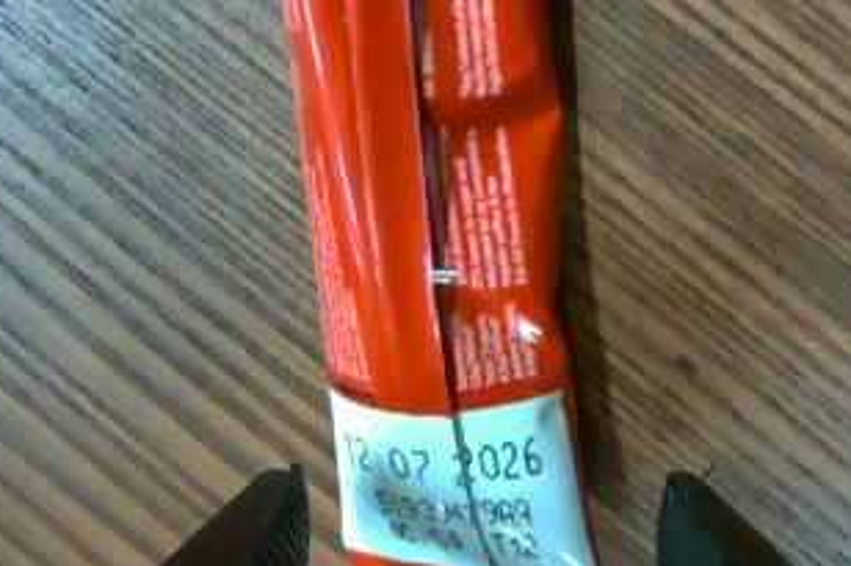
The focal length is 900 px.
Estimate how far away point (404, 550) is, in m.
0.103
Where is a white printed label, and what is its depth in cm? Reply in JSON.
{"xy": [462, 492], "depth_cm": 9.7}
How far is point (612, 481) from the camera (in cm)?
10.7
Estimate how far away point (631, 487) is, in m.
0.107
